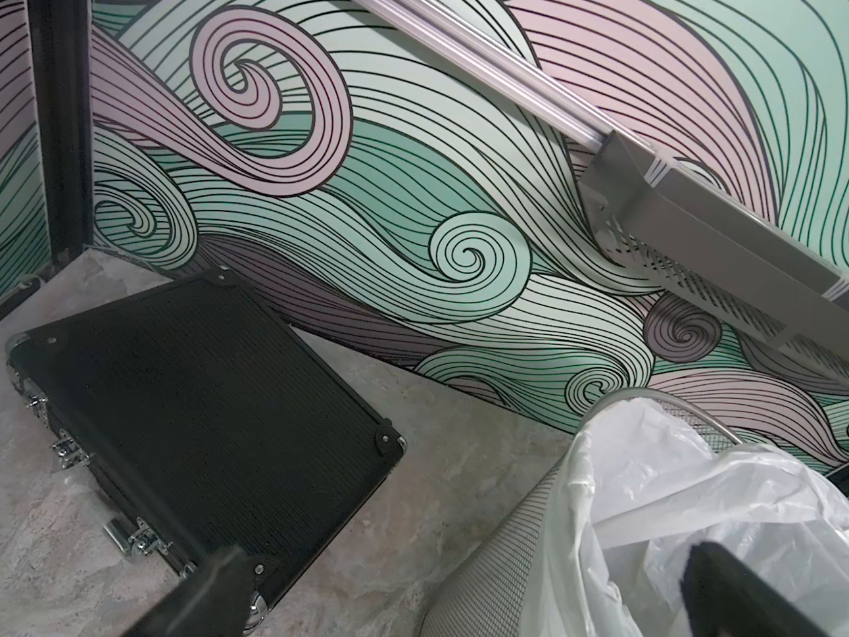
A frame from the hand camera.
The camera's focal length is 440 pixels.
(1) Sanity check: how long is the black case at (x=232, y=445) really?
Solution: 0.298 m
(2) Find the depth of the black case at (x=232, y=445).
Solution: 0.391 m
